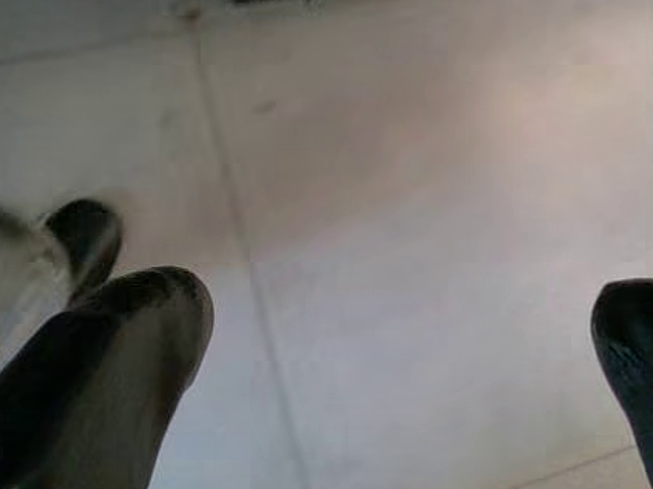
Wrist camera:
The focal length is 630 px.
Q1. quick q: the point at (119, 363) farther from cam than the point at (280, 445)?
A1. no

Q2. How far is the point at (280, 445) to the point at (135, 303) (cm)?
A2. 61.8 cm

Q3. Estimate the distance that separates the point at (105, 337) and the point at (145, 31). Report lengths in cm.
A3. 56.7 cm

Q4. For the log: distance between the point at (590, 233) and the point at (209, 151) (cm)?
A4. 42.9 cm

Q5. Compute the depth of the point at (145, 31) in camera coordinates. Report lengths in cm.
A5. 58.1 cm

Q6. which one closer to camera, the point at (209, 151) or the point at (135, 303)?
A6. the point at (135, 303)

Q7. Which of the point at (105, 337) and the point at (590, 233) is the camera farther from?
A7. the point at (590, 233)

